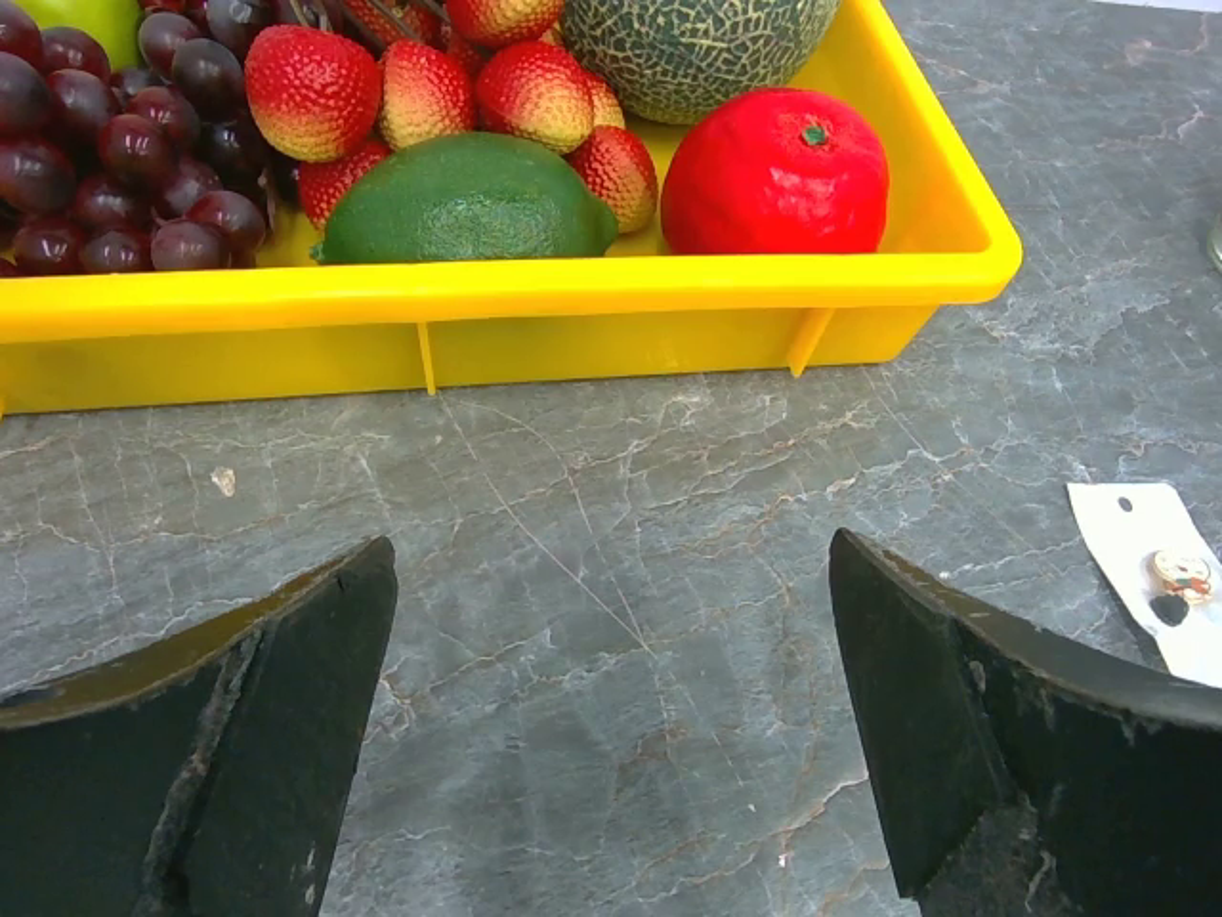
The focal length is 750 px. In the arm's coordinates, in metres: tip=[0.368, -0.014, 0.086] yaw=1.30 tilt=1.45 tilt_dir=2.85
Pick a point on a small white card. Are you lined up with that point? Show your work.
Small white card: pixel (1142, 539)
Going straight down, the gripper lands at: (588, 672)
Gap right in the image ≈ 0.192 m
Gap up in the image ≈ 0.050 m
Image right, in the arm's axes = (cos(yaw), sin(yaw)) = (cos(1.30), sin(1.30)) = (0.267, 0.964)
Image up, in the arm's axes = (-sin(yaw), cos(yaw)) = (-0.964, 0.267)
Move = gap right × image right + gap up × image up = 0.192 × (0.267, 0.964) + 0.050 × (-0.964, 0.267) = (0.003, 0.198) m
Target = tip + move = (0.368, -0.014) + (0.003, 0.198) = (0.371, 0.184) m
Length of the move = √(0.003² + 0.198²) = 0.198 m
Lined up (within 0.02 m)? 0.198 ≥ 0.02, so no
